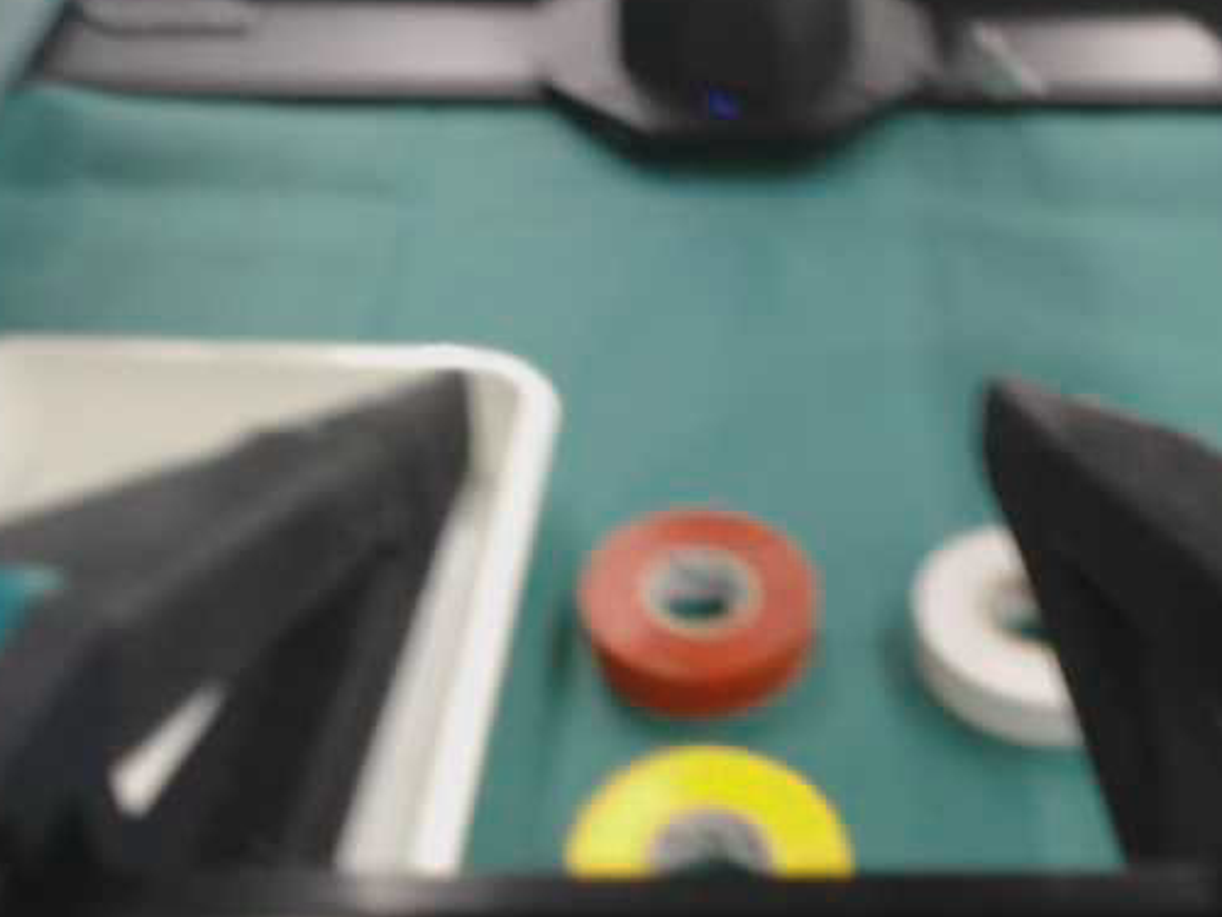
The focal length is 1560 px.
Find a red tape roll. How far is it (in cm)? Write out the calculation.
Location: (695, 597)
Edge pixels: (582, 613), (817, 613)
Span in pixels = 817 - 582 = 235 px
Physical span ≈ 7.4 cm
Distance = focal length * physical span / span in pixels = 1560 * 7.4 / 235 = 49.1 cm
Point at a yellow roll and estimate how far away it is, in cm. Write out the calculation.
Location: (695, 805)
Edge pixels: (582, 811), (832, 811)
Span in pixels = 832 - 582 = 250 px
Physical span ≈ 7.2 cm
Distance = focal length * physical span / span in pixels = 1560 * 7.2 / 250 = 44.9 cm
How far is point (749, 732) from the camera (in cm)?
47.9
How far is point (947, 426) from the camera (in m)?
0.599
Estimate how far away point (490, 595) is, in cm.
47.1
